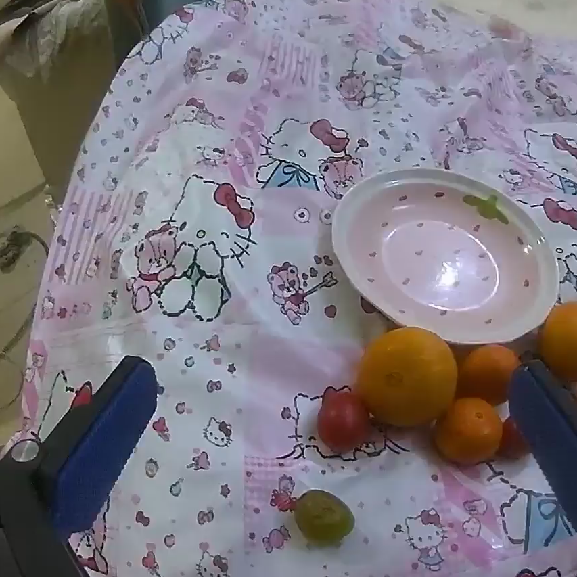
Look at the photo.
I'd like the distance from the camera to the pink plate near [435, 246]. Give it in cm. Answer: 36.7 cm or so.
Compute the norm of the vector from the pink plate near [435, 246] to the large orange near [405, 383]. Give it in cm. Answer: 16.7 cm or so.
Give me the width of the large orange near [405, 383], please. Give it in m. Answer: Roughly 0.060 m.
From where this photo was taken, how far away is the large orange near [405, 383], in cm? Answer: Its depth is about 22.8 cm.
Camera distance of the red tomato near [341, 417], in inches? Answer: Maybe 9.0 in.
